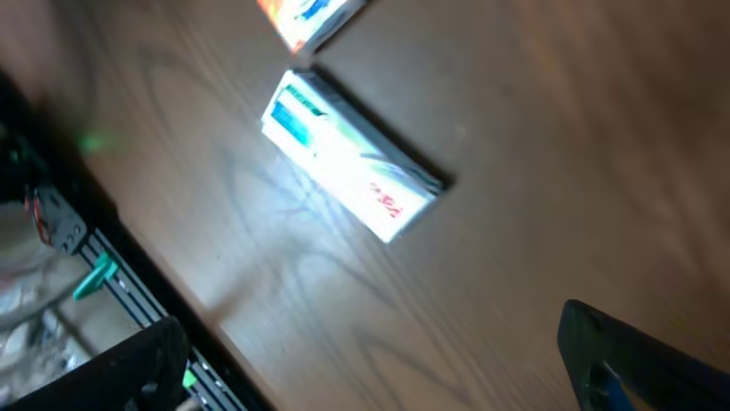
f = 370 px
Left or right of the claw is the box near (383, 187)?

right

How far forward along the gripper's axis does the box near (383, 187) sit relative to the gripper's fingertips, in cm? Digits only.

15.3

